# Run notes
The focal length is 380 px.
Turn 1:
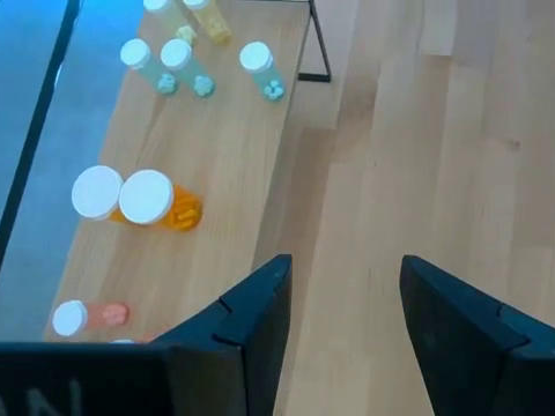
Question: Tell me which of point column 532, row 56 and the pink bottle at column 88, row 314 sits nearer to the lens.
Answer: The pink bottle at column 88, row 314 is closer.

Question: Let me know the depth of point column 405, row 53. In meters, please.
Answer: I'd estimate 0.512 meters.

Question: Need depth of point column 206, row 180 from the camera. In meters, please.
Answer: I'd estimate 0.380 meters.

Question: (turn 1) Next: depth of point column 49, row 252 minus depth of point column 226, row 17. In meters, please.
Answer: About 1.131 meters further away.

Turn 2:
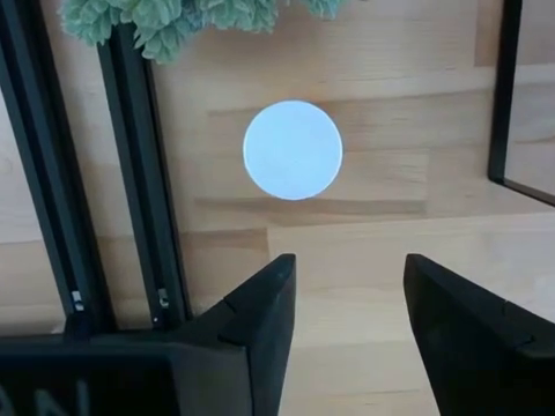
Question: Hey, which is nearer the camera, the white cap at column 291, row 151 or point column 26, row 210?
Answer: The white cap at column 291, row 151 sits closer.

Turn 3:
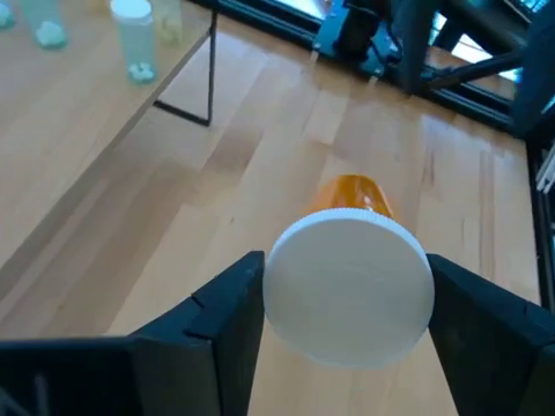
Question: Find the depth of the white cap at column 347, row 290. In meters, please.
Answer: The camera is 0.095 meters from the white cap at column 347, row 290.

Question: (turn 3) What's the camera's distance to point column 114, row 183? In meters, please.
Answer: The depth is 0.436 meters.

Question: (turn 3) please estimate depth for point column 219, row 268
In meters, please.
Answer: Estimated at 0.406 meters.

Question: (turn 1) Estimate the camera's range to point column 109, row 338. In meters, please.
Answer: Looks like 0.366 meters.

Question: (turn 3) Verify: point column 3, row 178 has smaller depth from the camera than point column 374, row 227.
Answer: no

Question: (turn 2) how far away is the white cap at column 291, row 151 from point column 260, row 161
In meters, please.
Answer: My estimate is 0.015 meters.

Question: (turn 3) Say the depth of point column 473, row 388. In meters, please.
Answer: I'd estimate 0.076 meters.

